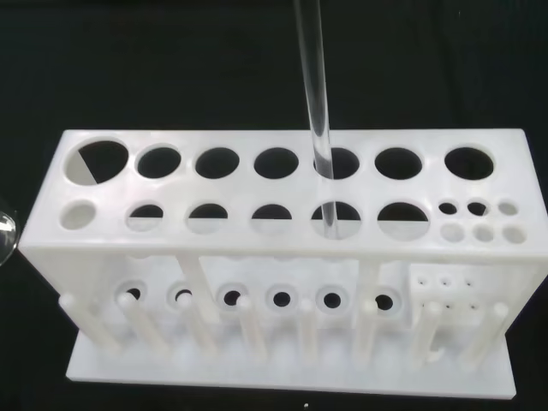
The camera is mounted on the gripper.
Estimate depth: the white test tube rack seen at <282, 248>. approximately 0.217 meters
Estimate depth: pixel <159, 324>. approximately 0.291 meters
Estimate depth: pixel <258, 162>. approximately 0.255 meters
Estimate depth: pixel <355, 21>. approximately 0.442 meters
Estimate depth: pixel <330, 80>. approximately 0.403 meters
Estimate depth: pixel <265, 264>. approximately 0.309 meters
